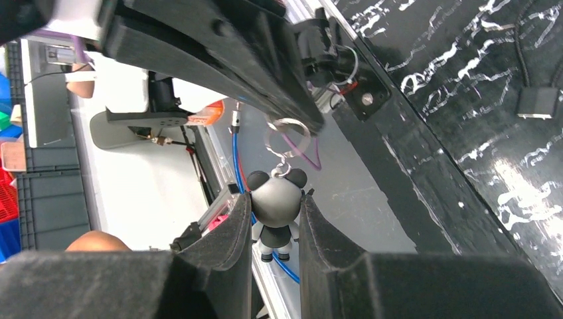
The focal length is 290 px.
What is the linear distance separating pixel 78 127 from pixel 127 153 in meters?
0.410

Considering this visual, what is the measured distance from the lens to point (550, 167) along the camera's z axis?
321 mm

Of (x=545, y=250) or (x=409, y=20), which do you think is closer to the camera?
(x=545, y=250)

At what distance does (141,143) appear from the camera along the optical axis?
2.471 metres

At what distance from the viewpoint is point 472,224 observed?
38.4 centimetres

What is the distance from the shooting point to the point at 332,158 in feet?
1.815

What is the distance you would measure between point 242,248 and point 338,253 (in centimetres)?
3.1

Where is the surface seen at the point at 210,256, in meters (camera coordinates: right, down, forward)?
(-0.018, 0.023, 0.071)

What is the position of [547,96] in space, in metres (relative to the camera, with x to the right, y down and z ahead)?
(0.285, -0.071, 0.306)

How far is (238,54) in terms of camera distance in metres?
0.153

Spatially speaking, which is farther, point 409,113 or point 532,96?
point 409,113

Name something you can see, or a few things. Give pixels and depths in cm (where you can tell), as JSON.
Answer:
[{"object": "panda charm", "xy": [275, 201], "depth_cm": 13.2}, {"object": "key ring", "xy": [287, 136]}]

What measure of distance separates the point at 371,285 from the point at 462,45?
44.0 centimetres

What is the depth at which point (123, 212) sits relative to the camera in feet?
6.773

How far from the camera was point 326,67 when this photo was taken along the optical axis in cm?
41.9

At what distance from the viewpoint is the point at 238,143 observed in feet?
2.623

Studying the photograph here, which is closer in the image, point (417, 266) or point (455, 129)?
point (417, 266)

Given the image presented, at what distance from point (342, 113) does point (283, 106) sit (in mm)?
381
